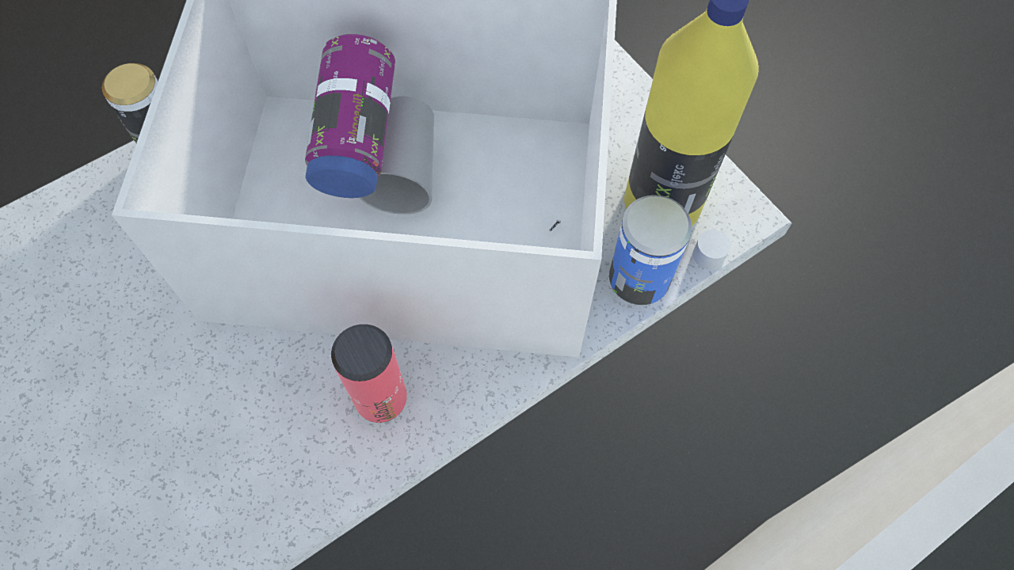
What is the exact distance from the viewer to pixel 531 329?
819mm

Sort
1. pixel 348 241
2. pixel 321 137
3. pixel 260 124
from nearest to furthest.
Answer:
1. pixel 348 241
2. pixel 321 137
3. pixel 260 124

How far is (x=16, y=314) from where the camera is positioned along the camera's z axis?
891 millimetres

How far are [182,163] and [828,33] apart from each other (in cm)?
167.5

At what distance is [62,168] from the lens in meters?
1.827

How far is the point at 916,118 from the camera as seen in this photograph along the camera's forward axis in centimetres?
189.4

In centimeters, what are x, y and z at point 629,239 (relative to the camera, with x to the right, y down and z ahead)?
(11.5, -4.3, 79.8)

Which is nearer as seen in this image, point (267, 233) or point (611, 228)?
point (267, 233)

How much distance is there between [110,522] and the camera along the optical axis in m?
0.799

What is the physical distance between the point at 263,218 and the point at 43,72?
1.341 m

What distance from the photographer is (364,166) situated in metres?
0.816

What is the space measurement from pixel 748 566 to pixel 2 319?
0.798 m

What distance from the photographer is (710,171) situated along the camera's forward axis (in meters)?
0.834

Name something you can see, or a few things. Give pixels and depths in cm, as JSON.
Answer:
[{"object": "bottle", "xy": [694, 108], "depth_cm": 73.5}, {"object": "can", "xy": [649, 248], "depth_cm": 79.1}]

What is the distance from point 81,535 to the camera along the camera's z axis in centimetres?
79.4

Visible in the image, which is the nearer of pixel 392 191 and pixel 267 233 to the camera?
pixel 267 233

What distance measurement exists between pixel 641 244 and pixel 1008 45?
167.4 centimetres

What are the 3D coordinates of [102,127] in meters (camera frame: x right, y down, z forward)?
(-0.896, -0.350, 1.874)
